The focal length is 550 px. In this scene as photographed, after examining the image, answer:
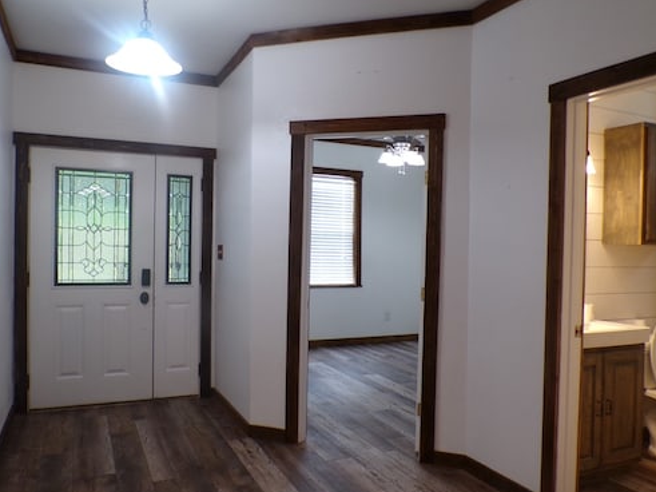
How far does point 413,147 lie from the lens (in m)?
5.97

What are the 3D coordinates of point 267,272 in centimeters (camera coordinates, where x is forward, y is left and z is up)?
(388, 42, -18)

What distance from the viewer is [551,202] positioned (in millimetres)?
2760

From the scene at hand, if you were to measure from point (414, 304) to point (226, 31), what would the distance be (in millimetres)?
4782

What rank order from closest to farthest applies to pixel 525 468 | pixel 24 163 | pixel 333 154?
1. pixel 525 468
2. pixel 24 163
3. pixel 333 154

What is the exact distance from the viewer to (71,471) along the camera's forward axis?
132 inches

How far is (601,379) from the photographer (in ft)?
10.3

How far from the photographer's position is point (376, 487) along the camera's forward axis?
3.10 m

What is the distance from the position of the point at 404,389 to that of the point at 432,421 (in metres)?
1.80

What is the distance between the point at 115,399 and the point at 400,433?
2.42 m

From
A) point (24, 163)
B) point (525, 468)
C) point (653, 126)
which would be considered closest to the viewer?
point (525, 468)

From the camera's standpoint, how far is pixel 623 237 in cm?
349

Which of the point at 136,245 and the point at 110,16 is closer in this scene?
the point at 110,16

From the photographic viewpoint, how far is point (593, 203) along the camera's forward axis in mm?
3618

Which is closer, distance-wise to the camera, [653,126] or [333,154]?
[653,126]

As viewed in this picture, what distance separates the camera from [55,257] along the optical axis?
14.9 feet

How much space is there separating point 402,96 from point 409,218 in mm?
4127

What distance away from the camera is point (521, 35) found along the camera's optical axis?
2.99m

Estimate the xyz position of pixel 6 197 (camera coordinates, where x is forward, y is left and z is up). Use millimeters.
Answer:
(4084, 2297, 347)

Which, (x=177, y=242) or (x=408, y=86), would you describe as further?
(x=177, y=242)

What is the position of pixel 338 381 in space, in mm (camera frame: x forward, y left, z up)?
(5446, -111, -1351)

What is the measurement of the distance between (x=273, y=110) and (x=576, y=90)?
2.02 meters

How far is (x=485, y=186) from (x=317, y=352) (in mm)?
4135
